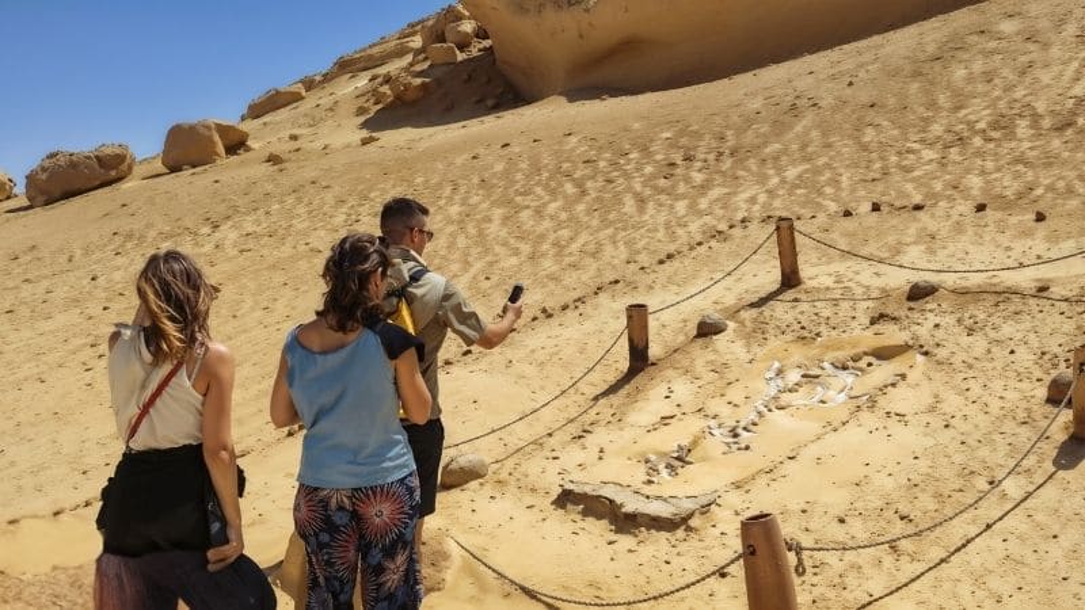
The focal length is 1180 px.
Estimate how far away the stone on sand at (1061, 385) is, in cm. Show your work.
Edge pixels: (1065, 370), (1053, 405)
Actual span ≈ 19.8 cm
Apparent span = √((1065 - 1053)² + (405 - 370)²) = 37 px
Distance from the camera = focal length · actual span / apparent span = 1180 · 19.8 / 37 = 631.5 cm
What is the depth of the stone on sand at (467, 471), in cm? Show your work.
Edge pixels: (439, 478), (489, 462)
Actual span ≈ 30.6 cm
Apparent span = √((489 - 439)² + (478 - 462)²) = 52 px
Distance from the camera = focal length · actual span / apparent span = 1180 · 30.6 / 52 = 694.4 cm
